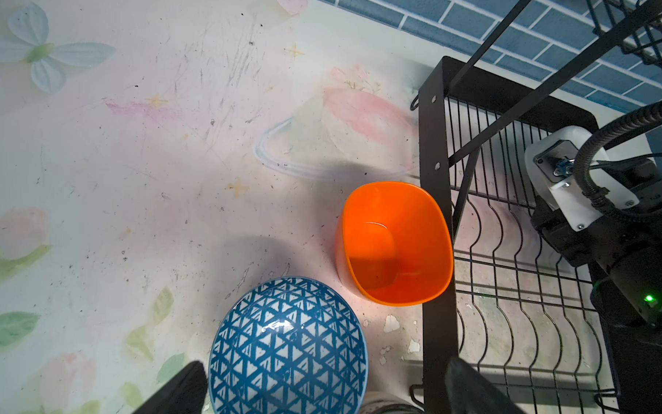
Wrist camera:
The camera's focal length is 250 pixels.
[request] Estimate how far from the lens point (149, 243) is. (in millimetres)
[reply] 240 millimetres.
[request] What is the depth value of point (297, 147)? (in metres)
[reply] Estimated at 0.322 metres.
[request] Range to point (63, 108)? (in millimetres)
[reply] The camera is 261 millimetres from point (63, 108).
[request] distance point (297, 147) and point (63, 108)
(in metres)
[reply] That's roughly 0.248 metres.
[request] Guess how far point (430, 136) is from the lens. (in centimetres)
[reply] 32.7 centimetres from the camera.
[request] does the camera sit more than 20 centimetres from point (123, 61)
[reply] yes
